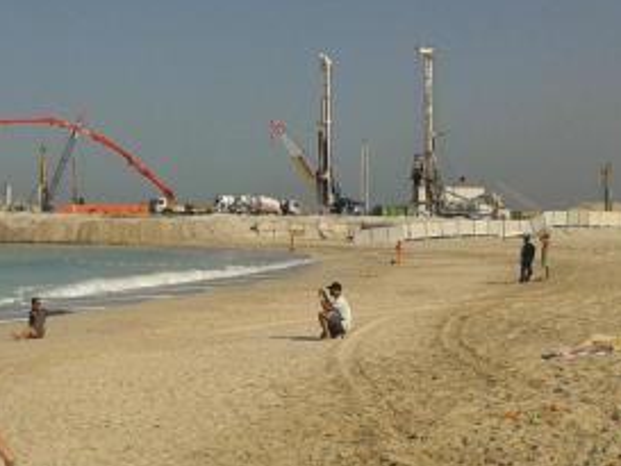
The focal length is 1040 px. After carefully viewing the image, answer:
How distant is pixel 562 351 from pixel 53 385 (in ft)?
21.7

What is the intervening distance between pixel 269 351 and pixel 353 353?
55.1 inches

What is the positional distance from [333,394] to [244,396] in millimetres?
1012

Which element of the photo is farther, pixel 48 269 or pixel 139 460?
pixel 48 269

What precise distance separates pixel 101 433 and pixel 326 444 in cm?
236

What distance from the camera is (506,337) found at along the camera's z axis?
54.3 feet

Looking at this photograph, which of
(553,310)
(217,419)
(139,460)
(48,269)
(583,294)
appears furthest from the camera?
(48,269)

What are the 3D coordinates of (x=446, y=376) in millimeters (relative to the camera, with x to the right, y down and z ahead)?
(1618, 1715, 12947)

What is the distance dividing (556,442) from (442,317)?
11971 mm

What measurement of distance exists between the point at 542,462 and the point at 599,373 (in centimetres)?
406

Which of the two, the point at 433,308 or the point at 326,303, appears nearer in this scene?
the point at 326,303

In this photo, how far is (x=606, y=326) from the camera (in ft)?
55.6

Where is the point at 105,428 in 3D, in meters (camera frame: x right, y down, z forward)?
(-2.05, 1.96, 10.42)

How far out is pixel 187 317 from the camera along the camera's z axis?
23.3m

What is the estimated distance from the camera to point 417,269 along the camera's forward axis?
138ft

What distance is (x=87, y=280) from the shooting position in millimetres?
41111

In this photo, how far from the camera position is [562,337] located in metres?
15.8

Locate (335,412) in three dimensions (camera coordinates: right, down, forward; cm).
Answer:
(24, 183, 1087)

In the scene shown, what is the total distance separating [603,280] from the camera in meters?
28.4

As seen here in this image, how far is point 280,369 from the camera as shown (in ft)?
46.7

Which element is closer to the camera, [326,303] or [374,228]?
[326,303]

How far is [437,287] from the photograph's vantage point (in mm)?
31447

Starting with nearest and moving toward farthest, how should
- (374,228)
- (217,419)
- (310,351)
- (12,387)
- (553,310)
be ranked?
(217,419) → (12,387) → (310,351) → (553,310) → (374,228)
